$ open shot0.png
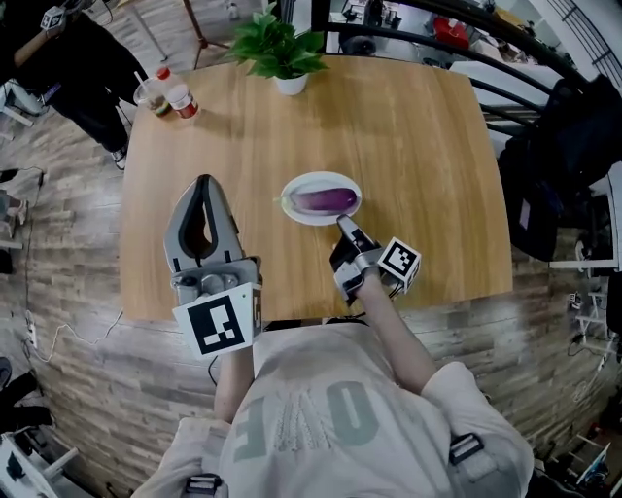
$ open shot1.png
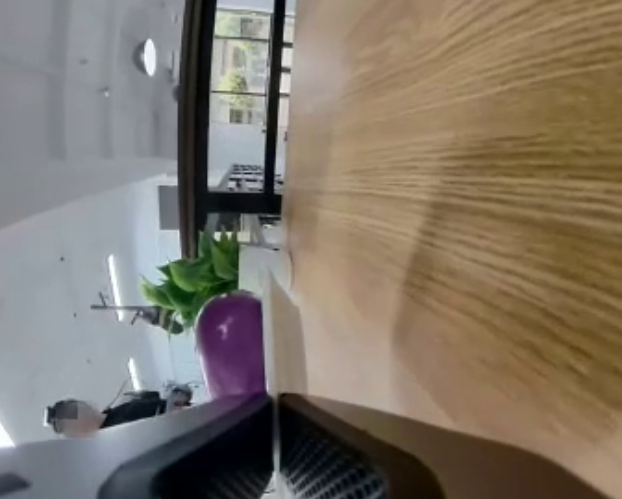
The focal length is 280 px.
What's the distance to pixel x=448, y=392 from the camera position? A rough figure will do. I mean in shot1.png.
approximately 13 cm

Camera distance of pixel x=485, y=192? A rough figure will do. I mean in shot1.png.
approximately 11 cm

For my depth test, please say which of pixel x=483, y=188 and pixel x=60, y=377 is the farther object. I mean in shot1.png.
pixel x=60, y=377

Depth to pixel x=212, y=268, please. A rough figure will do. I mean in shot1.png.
approximately 43 cm

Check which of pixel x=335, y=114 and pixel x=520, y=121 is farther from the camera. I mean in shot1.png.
pixel x=335, y=114

